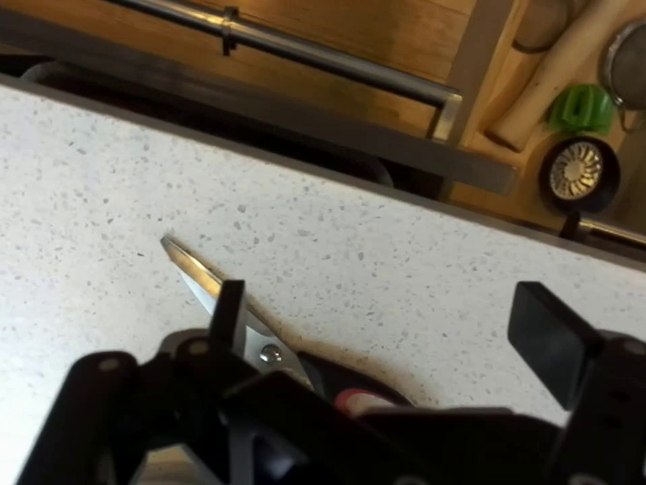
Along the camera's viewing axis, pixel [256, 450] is 9.7 centimetres out.
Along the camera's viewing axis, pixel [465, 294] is 30.8 centimetres out.
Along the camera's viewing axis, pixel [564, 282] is 31.2 centimetres out.
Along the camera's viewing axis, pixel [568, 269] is 30.9 centimetres out.
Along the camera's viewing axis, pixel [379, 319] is 30.8 centimetres out.
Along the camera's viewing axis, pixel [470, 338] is 31.9 centimetres out.
